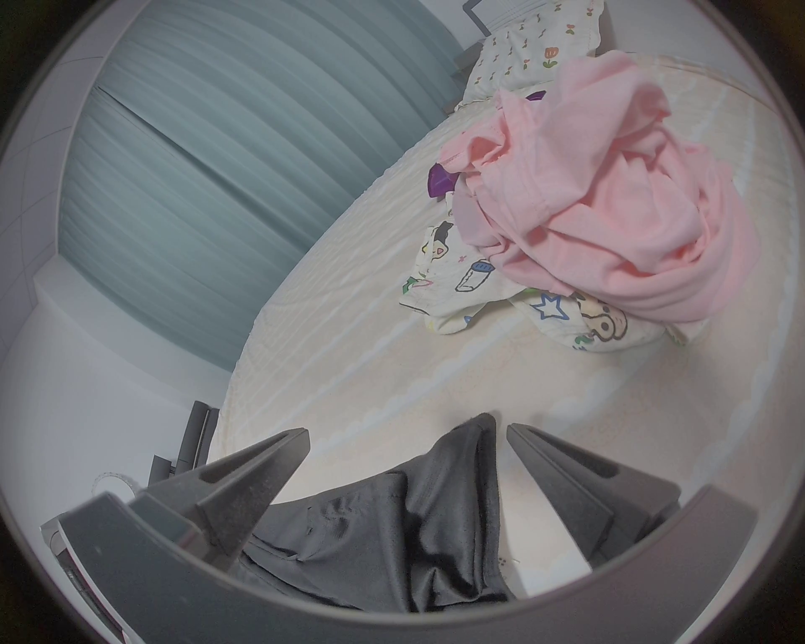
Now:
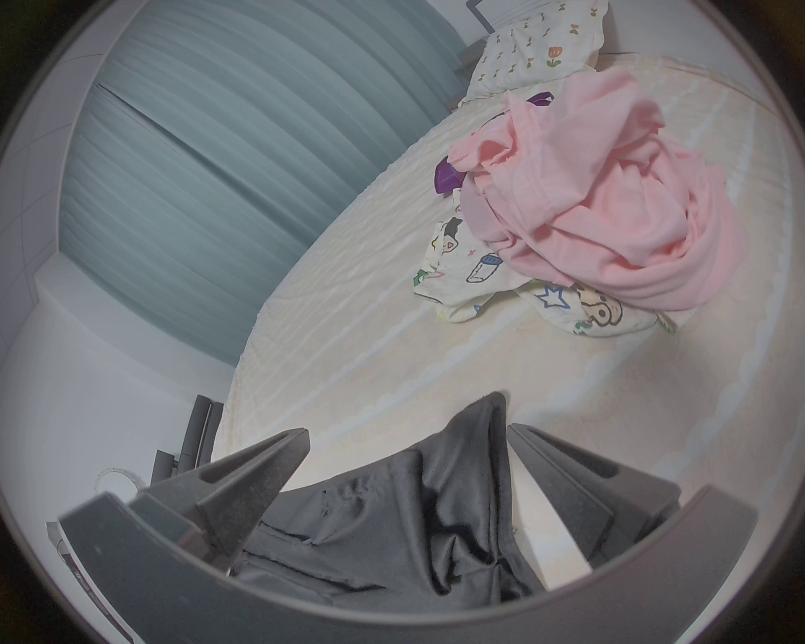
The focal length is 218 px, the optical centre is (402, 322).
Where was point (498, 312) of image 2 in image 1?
[491, 324]
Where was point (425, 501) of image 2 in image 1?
[407, 527]
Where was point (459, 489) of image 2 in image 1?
[443, 518]
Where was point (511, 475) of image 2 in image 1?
[500, 504]
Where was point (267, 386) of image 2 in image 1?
[260, 395]
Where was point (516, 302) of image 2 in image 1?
[510, 312]
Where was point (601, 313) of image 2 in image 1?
[604, 327]
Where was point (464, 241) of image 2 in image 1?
[454, 246]
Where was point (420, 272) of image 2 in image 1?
[410, 279]
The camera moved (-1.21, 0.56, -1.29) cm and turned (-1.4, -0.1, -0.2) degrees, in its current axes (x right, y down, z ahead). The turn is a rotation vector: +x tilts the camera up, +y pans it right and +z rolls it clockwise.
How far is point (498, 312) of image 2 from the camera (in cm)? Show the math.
Same point in image 1: (491, 324)
Lens distortion: small
Without the rotation = (491, 324) rotated by (1.4, 0.1, 0.2) degrees = (491, 319)
Shift in x = 491 - 498 = -7 px, too small to triangulate
Depth ~ 17.8 cm
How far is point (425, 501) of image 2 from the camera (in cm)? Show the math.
Same point in image 1: (407, 527)
Lens distortion: too large to triangulate
Depth ~ 12.7 cm
